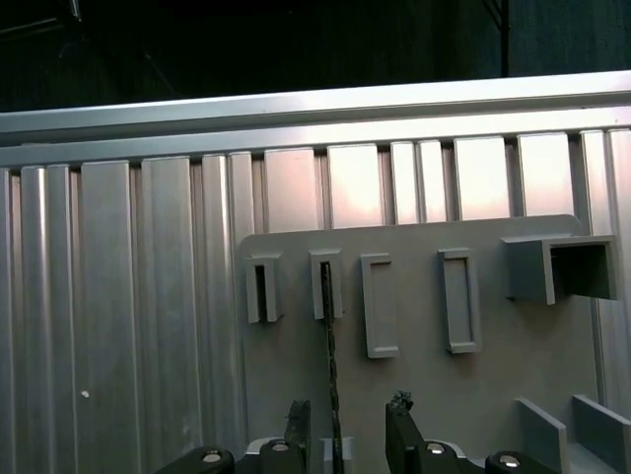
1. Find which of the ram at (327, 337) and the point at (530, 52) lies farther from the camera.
The point at (530, 52)
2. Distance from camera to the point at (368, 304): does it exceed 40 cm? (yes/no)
No
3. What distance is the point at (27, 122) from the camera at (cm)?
24.6 cm
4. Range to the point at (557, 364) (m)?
0.231 m
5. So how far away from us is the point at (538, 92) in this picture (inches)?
9.5 in
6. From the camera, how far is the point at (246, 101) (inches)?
9.6 in
